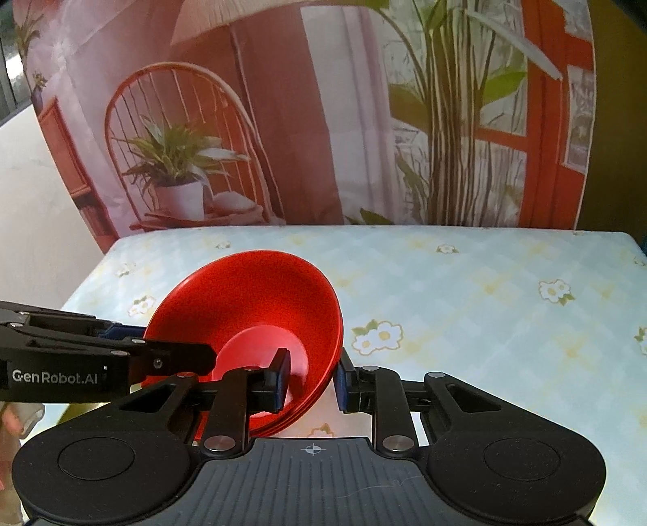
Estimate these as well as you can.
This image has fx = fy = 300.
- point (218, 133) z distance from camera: 47 centimetres
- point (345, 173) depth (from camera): 46 centimetres
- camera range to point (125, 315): 35 centimetres
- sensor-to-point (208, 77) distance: 40 centimetres
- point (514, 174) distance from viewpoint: 36 centimetres
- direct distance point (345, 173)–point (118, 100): 49 centimetres
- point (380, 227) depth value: 42 centimetres
